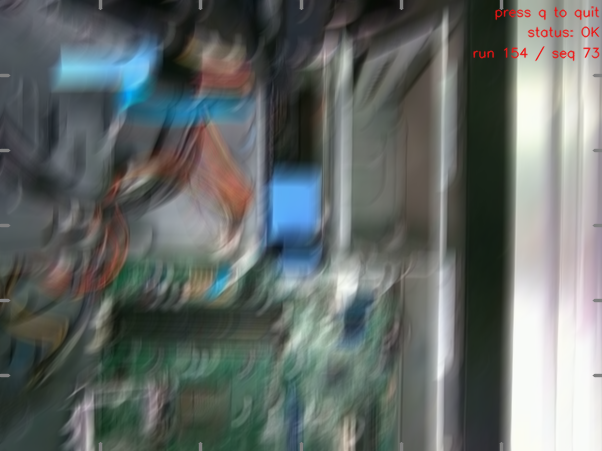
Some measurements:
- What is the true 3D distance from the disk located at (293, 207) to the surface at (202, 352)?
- 7.8 inches
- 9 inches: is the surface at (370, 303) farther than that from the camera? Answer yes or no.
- Yes.
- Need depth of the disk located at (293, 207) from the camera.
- 6.3 inches.
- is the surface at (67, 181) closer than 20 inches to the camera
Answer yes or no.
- Yes.
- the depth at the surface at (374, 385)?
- 11.8 inches.
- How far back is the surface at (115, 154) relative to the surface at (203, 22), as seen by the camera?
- The surface at (115, 154) is 8.7 inches farther back.
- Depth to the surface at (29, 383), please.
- It's 11.3 inches away.
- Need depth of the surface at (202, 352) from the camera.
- It's 11.8 inches away.
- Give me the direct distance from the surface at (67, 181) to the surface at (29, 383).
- ~6.4 inches
